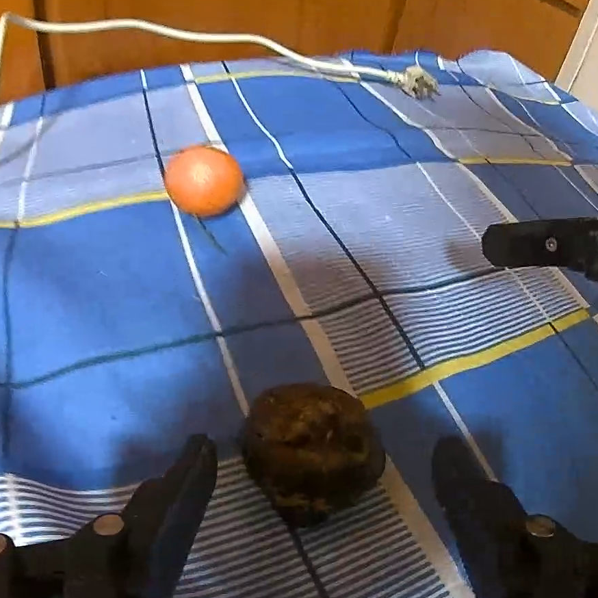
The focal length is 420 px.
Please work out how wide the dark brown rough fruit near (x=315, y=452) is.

4.4cm.

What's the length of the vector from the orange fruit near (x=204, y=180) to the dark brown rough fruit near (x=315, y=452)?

14.2cm.

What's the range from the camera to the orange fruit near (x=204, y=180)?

19.3cm.

